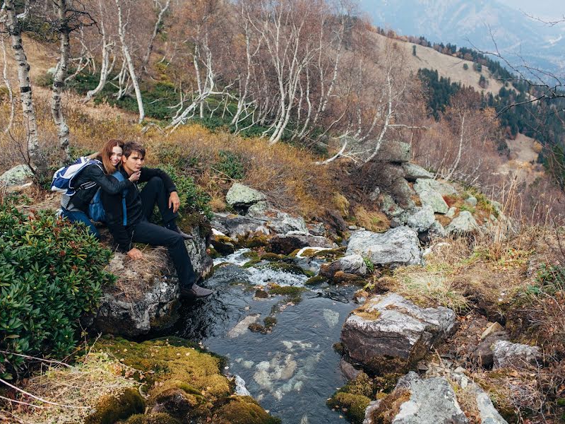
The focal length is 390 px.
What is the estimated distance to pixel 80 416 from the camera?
10.9ft

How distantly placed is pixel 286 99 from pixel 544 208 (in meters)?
16.8

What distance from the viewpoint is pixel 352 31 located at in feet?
66.2

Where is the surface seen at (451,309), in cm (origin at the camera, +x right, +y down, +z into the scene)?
(242, 140, 554)

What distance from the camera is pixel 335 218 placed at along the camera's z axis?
1590cm

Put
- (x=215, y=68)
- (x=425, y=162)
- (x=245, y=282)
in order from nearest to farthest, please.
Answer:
(x=245, y=282) < (x=215, y=68) < (x=425, y=162)

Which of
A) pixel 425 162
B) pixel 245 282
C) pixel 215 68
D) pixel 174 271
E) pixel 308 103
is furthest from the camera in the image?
pixel 425 162

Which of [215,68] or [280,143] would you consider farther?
[215,68]

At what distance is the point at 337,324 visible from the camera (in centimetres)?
598

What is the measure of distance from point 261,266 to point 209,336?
282cm

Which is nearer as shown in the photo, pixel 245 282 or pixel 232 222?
pixel 245 282

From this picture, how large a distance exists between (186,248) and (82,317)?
7.64 feet

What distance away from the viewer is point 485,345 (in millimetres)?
4853

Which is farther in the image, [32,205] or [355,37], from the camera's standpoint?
[355,37]

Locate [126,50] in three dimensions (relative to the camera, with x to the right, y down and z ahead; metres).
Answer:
(-6.19, -6.41, 15.46)

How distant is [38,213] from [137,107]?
1737 centimetres

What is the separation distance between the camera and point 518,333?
4.85 metres

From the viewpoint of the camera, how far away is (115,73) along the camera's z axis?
85.5ft

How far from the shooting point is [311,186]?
16.6 metres

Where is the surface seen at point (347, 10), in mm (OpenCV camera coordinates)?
(3075, -9586, 18436)

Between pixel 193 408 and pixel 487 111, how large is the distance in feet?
85.4

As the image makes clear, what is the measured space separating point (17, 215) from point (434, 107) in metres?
70.2

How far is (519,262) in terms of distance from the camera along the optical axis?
671cm
